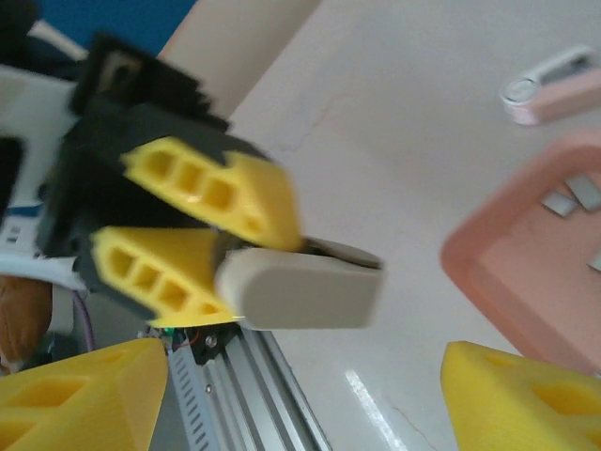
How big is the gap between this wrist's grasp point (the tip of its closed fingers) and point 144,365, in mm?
38

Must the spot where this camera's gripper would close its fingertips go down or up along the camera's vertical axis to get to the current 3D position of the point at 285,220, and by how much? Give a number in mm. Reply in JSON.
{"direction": "up", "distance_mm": 35}

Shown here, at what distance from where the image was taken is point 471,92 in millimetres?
344

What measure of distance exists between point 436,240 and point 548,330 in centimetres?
10.3

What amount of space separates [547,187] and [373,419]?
0.21 m

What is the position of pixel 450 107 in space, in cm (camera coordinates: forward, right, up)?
(35.2, 14.6, 11.3)

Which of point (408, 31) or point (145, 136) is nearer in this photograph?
point (145, 136)

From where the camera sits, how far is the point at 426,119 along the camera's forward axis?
0.36m

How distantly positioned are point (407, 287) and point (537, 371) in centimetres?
24.0

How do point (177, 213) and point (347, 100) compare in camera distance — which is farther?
point (347, 100)

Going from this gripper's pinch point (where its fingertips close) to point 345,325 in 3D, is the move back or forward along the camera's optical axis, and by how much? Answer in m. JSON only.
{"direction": "forward", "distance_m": 0.034}

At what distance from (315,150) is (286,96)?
0.457ft

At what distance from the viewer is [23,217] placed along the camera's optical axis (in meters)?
0.36

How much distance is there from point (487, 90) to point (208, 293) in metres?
0.32

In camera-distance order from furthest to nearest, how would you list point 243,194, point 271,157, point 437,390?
1. point 271,157
2. point 437,390
3. point 243,194

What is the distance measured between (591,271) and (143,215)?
0.872 ft

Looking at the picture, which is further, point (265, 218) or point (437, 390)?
point (437, 390)

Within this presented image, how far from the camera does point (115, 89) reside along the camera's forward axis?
0.459ft

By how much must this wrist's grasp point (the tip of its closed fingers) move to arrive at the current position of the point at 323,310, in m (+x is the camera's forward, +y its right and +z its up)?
(0.029, 0.007, 0.005)

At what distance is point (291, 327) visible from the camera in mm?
120

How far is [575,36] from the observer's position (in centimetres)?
30.3

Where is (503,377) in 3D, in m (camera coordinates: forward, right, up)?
(0.070, 0.039, -0.029)

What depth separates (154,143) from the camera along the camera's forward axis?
127 mm

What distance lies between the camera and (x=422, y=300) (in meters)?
0.30

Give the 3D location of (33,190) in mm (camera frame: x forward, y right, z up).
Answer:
(148, -108, 14)

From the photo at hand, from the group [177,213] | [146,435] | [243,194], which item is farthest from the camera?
[177,213]

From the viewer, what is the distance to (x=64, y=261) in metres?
0.35
